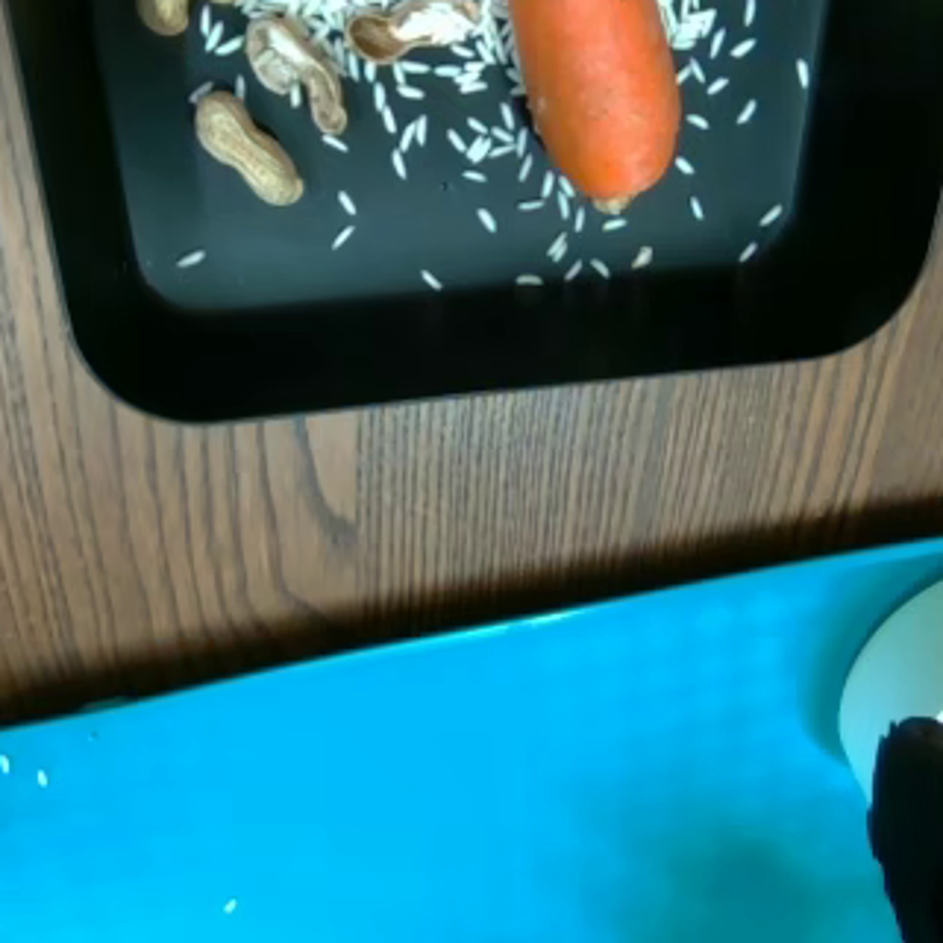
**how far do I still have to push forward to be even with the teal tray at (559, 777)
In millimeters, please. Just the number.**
166

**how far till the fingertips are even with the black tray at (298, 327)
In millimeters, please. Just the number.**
145

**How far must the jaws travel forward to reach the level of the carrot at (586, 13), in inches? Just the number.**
5.2

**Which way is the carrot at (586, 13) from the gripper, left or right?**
right

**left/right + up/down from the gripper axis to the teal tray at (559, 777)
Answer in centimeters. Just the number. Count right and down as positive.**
[4.6, 17.9]

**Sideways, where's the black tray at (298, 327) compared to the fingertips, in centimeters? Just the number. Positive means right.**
-3.0

